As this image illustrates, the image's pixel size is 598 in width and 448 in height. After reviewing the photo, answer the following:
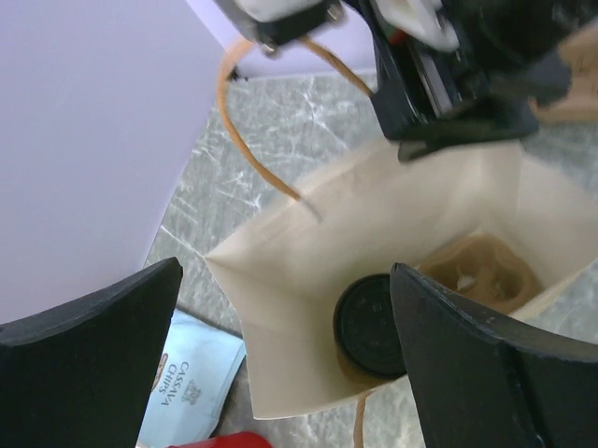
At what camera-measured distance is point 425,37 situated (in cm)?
12.8

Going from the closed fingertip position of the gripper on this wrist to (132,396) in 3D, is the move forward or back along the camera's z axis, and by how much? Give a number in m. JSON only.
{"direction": "back", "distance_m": 0.041}

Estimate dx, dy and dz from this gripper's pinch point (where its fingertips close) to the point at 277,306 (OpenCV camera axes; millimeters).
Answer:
(-10, 44, 132)

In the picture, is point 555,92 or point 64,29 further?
point 64,29

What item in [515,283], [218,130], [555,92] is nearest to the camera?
[555,92]

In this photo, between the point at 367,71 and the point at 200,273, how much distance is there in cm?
43.7

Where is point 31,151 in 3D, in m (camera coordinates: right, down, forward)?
(-0.368, -0.103, 0.499)

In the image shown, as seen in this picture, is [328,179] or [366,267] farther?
[366,267]

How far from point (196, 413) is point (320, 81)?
22.14 inches

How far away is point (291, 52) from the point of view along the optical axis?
2.225ft

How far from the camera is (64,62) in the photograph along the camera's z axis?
0.511m

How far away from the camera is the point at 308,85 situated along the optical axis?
651 mm

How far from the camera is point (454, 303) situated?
9.9 centimetres

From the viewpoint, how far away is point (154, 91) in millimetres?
636

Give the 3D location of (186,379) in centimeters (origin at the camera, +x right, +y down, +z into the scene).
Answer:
(-16.0, 22.0, 52.2)

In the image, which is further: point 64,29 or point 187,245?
point 187,245

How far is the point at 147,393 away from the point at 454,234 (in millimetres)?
366

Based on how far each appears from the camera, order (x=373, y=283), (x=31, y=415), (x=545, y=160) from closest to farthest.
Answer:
(x=31, y=415)
(x=373, y=283)
(x=545, y=160)

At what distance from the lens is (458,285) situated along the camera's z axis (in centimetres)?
40.3

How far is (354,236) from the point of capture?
324 millimetres

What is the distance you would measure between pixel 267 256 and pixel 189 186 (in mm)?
459

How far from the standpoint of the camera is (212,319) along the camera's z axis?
22.15 inches

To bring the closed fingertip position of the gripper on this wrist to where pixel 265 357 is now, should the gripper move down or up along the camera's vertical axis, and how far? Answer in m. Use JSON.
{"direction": "down", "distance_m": 0.067}

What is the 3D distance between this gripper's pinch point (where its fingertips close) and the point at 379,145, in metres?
0.131

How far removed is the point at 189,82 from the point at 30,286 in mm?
437

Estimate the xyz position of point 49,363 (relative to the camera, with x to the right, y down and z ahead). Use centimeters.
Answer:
(-5.0, 2.8, 7.3)

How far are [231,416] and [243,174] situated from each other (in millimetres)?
381
